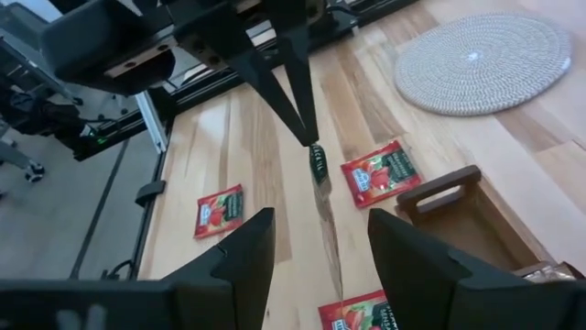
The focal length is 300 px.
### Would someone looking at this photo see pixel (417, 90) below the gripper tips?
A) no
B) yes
A) no

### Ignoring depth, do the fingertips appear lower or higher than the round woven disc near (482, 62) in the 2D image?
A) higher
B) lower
B) lower

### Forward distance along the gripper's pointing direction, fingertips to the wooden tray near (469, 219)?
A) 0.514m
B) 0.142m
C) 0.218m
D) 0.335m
B) 0.142m

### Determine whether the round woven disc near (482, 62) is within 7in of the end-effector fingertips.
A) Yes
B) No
B) No

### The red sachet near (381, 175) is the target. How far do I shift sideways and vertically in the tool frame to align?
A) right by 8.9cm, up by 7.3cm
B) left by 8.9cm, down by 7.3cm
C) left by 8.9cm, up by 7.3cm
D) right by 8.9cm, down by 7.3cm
D) right by 8.9cm, down by 7.3cm

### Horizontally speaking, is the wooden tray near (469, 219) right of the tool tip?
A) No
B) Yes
B) Yes

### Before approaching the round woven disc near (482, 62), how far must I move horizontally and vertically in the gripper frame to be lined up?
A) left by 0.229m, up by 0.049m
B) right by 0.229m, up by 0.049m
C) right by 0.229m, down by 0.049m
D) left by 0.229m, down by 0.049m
B) right by 0.229m, up by 0.049m

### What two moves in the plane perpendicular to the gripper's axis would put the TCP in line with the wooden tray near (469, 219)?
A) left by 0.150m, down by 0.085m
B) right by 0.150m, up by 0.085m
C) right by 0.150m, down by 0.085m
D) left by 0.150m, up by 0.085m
C) right by 0.150m, down by 0.085m

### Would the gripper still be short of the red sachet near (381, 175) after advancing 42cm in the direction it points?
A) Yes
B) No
B) No

